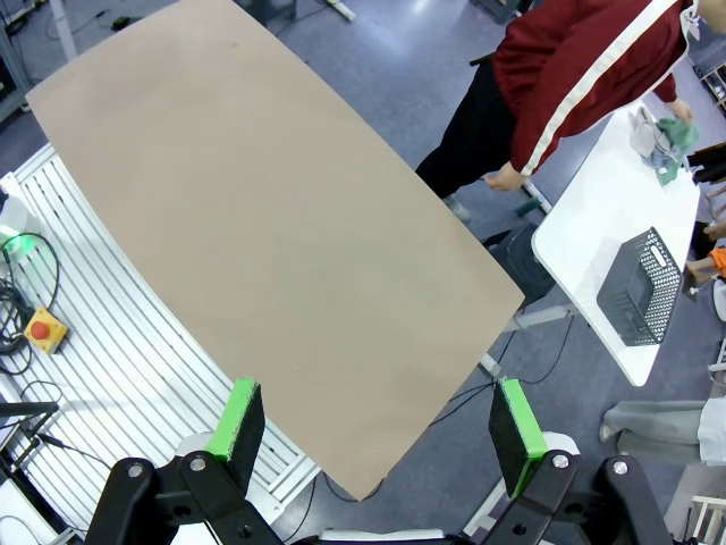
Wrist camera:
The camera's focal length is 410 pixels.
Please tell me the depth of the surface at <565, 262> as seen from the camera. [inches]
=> Depth: 40.2 in.
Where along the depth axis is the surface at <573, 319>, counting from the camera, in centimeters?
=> Maybe 209.9 cm.
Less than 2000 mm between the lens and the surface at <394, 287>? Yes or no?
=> yes
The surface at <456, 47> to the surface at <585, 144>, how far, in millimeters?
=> That's roughly 1136 mm.
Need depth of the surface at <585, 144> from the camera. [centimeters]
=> 252.8 cm, roughly.
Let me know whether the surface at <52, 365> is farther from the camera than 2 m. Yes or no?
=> no
